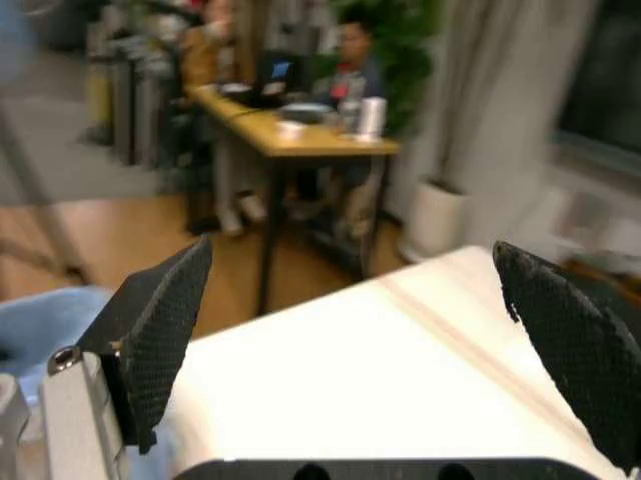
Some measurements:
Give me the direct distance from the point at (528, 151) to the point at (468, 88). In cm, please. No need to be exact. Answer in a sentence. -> From the point at (528, 151) to the point at (468, 88) it is 50 cm.
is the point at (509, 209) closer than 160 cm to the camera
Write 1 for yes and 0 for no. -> 0
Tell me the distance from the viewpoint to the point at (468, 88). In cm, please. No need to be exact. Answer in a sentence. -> In camera coordinates, the point at (468, 88) has a depth of 222 cm.
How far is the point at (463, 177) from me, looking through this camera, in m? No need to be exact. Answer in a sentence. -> The estimated depth of the point at (463, 177) from the camera is 2.48 m.
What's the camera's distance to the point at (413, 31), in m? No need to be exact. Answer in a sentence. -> The point at (413, 31) is at a depth of 2.29 m.
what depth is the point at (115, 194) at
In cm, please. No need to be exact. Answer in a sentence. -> The point at (115, 194) has a depth from the camera of 237 cm.
